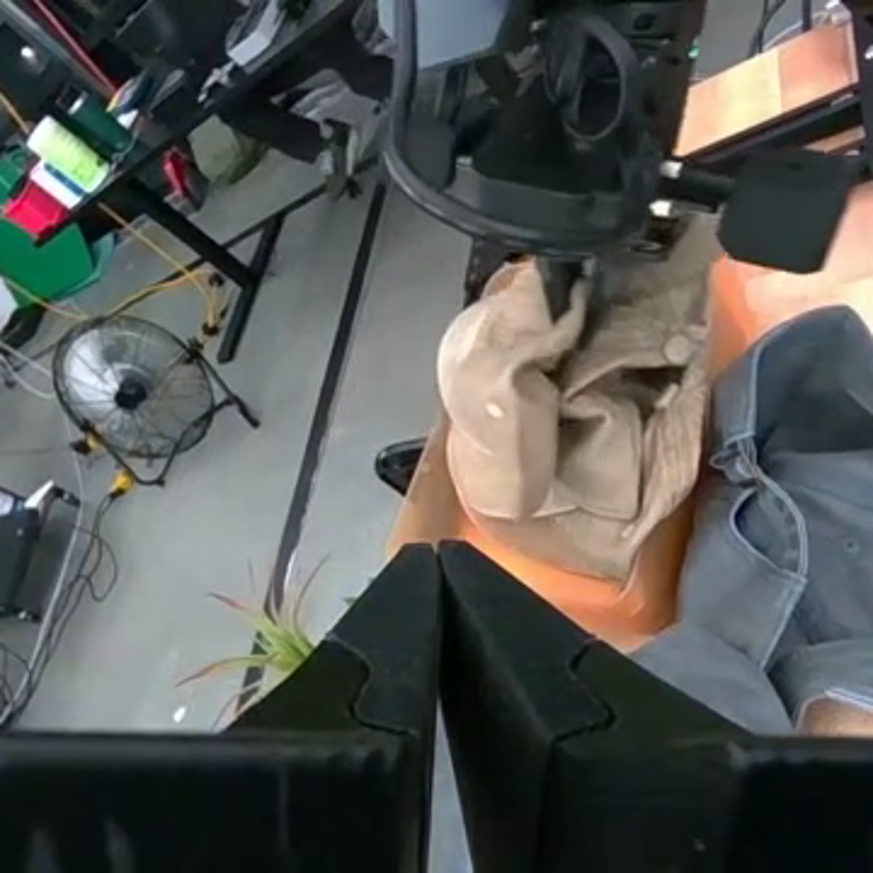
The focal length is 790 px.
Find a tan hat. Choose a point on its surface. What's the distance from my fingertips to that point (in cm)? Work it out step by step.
Where the fingertips would meet: pixel (439, 581), depth ≈ 11.0 cm
Tan hat: pixel (578, 413), depth ≈ 41.9 cm
Ahead = object depth - fingertip depth = 41.9 - 11.0 = 30.9 cm
Right of the fingertips ≈ 10.3 cm
Down from the fingertips ≈ -3.5 cm
Distance = sqrt(ahead^2 + right^2 + down^2) = sqrt(30.9^2 + 10.3^2 + (-3.5)^2) = 32.8 cm
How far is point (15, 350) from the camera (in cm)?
505.7
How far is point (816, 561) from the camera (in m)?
0.388
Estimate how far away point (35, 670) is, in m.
2.910
